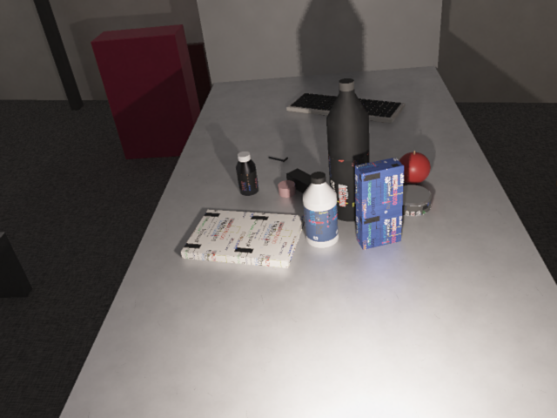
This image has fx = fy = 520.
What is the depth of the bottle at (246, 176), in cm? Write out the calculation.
Physical size ≈ 11.2 cm
Edges: (243, 151), (249, 195)
Size in pixels = √((249 − 243)² + (195 − 151)²) = 44 px
Distance from the camera = focal length × physical size / size in pixels = 520 × 11.2 / 44 = 132.4 cm
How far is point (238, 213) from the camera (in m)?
1.198
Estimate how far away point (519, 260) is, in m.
0.996
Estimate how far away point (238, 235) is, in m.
1.127
